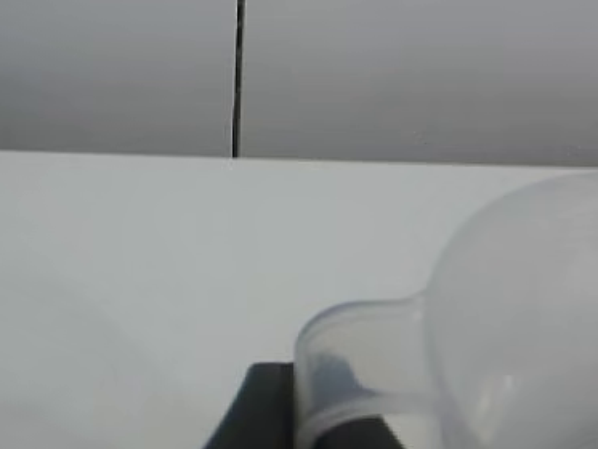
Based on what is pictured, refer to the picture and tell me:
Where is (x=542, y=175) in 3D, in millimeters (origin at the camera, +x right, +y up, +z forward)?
(132, 27, 449)

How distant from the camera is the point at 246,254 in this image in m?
0.382

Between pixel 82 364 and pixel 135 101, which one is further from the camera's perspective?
pixel 135 101

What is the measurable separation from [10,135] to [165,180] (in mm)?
155

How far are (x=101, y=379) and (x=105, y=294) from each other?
0.046 metres

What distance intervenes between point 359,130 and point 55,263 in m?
0.236

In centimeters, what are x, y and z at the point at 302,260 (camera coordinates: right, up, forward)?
(0.2, -1.7, 38.2)

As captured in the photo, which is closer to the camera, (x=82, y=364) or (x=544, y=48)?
(x=82, y=364)

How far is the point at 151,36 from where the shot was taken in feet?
1.576

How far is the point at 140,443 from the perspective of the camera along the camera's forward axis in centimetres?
30.1

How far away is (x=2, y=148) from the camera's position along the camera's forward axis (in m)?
0.526

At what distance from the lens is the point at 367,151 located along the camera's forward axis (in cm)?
54.8

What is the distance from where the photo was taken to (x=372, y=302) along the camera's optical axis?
36.2cm

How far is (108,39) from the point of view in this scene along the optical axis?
48.1 cm

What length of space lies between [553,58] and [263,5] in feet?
0.594

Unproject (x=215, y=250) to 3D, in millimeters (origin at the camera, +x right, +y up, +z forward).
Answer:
(-38, -12, 382)

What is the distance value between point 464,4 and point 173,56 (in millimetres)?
172

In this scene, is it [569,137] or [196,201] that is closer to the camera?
[196,201]

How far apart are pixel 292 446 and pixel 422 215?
319 millimetres

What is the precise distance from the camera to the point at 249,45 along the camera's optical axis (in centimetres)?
48.8

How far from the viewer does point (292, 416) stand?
0.103 meters
